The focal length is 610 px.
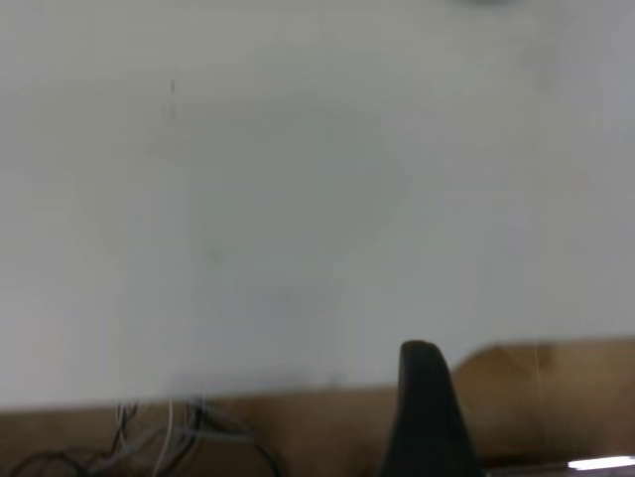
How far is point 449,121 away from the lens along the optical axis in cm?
48.4

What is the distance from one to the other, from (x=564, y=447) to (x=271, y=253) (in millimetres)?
809

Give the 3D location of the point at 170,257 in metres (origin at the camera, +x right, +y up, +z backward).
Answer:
(-0.116, -0.009, -0.456)

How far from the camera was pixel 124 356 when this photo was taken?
0.44m

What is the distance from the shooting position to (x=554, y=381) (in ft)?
3.47

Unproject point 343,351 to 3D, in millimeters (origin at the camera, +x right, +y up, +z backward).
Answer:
(14, -78, -448)

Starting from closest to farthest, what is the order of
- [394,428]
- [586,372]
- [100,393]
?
[394,428] → [100,393] → [586,372]

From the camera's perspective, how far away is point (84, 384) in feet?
1.44

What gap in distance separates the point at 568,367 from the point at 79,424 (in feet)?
2.66

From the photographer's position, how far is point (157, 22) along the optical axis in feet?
1.61

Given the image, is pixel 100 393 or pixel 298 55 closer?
pixel 100 393

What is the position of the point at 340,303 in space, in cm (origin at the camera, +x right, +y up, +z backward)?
(1.2, -4.3, -45.4)

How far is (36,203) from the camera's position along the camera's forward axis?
1.513ft

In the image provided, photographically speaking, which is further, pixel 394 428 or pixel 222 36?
pixel 222 36

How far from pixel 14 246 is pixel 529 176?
0.39m

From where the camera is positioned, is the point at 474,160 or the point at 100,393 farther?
the point at 474,160

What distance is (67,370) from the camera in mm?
439

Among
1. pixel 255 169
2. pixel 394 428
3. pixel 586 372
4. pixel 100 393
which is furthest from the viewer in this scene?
pixel 586 372

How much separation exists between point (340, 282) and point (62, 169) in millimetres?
229

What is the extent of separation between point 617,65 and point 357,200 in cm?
24.1

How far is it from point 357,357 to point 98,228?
0.710 feet

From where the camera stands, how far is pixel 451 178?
0.47 metres

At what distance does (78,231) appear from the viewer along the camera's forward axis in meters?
0.46
